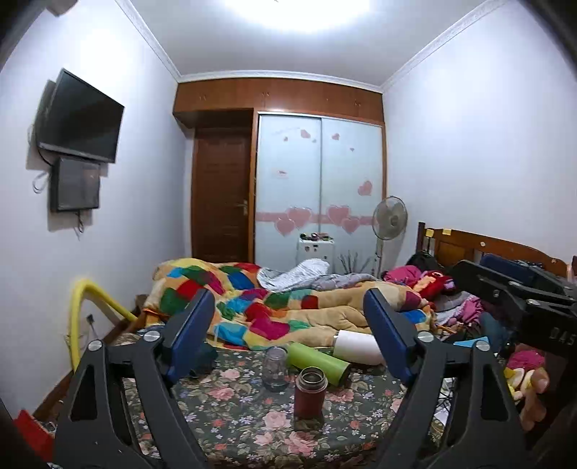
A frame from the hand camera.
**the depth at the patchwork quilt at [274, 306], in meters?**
1.005 meters

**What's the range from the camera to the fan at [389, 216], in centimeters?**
194.6 centimeters

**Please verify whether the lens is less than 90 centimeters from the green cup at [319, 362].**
yes

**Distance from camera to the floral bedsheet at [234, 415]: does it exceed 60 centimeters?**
no

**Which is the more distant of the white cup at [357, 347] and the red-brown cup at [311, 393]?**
the white cup

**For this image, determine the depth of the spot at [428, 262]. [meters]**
1.353 meters

